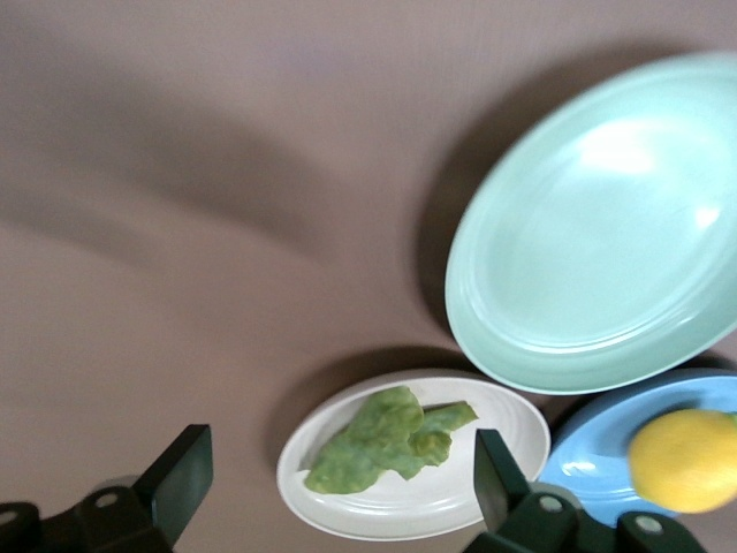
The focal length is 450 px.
[request] Distance from the end of the fingers to the blue plate at pixel 592,279, please.
1) 17.7cm 2) 32.0cm
[reply] 1) 17.7cm
[request] Would the hand remain short of the lemon at pixel 682,457 following a 8.5cm forward move along its axis?
1) No 2) Yes
[reply] 2) Yes
[request] so is the lemon at pixel 682,457 left of the tool tip or what
1) Yes 2) No
[reply] 2) No
[request] What's the image-vertical offset of the lemon at pixel 682,457 from the gripper's line in the wrist camera?
1) up 6.9cm 2) down 6.9cm
[reply] 2) down 6.9cm
